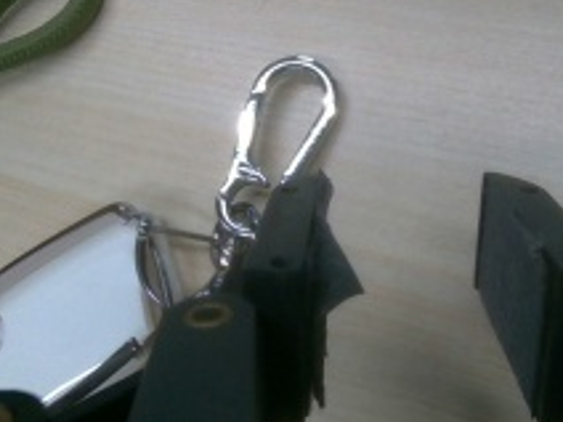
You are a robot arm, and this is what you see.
Q: Looking at this photo, what's the depth of the spot at pixel (139, 224) (cm)? Number only.
A: 15.0
Q: How far away does the key fob located at (54, 322) sit from the point where this was shot (cm)? Number only.
A: 15.1
Q: How distant is the spot at pixel (452, 224) from the key fob located at (54, 322) (cm)? Number only.
A: 10.0
Q: How much distance separates the camera from the spot at pixel (452, 224) (cm)? Number only.
A: 13.0
